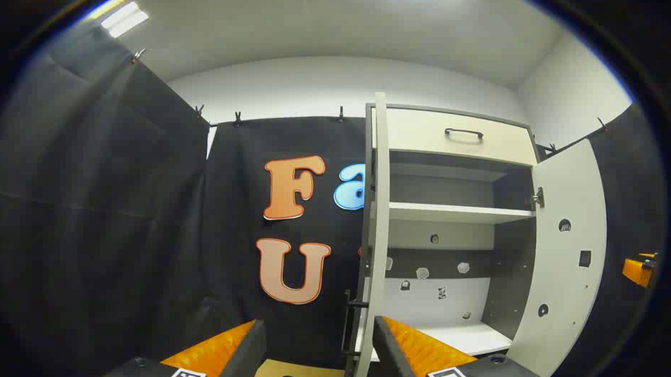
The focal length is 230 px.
> Say the depth of pixel (481, 172).
around 67.1cm
> Say the depth of pixel (250, 363).
around 8.5cm
> Say the depth of the shoe cabinet at (461, 136).
around 55.8cm
